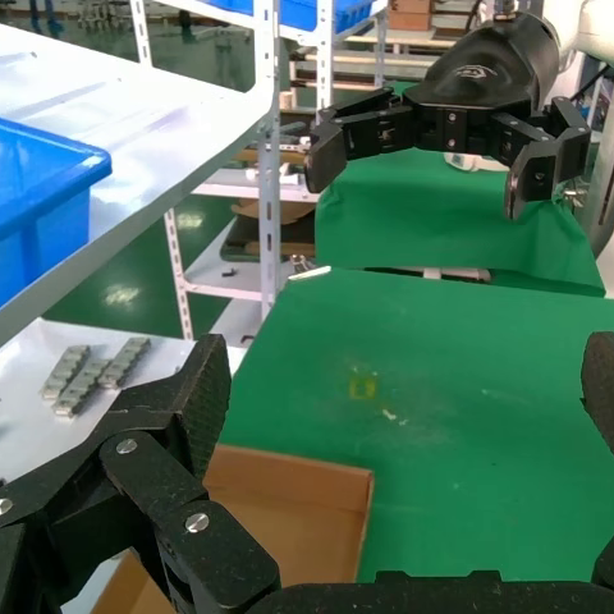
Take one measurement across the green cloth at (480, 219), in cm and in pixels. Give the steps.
Physical size ≈ 62.8 cm
Opposite edges: (320, 201), (581, 231)
Size in the image = √((581 − 320)² + (231 − 201)²) = 263 px
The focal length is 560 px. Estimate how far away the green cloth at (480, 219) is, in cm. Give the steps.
Depth = focal length × physical size / size in the image = 560 × 62.8 / 263 = 133.7 cm
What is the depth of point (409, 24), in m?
4.391
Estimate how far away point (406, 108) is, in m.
0.324
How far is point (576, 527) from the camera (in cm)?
53.3
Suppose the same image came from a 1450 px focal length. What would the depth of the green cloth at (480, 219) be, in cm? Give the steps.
Depth = focal length × physical size / size in the image = 1450 × 62.8 / 263 = 346.2 cm
